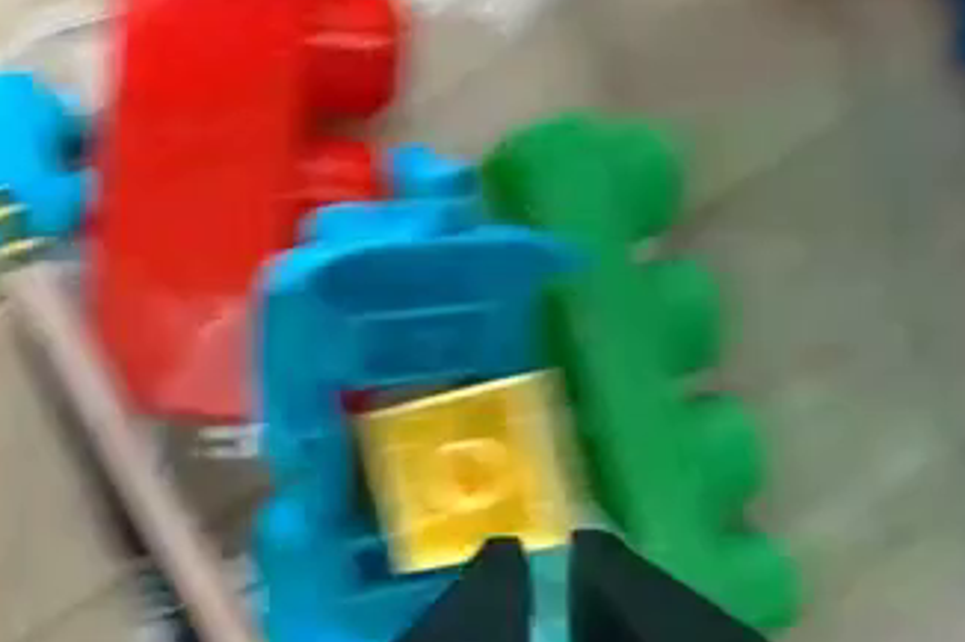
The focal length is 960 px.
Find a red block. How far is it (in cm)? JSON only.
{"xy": [259, 48], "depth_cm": 18.3}
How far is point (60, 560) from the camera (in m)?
0.22
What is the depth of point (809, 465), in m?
0.24
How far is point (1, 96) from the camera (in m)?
0.18
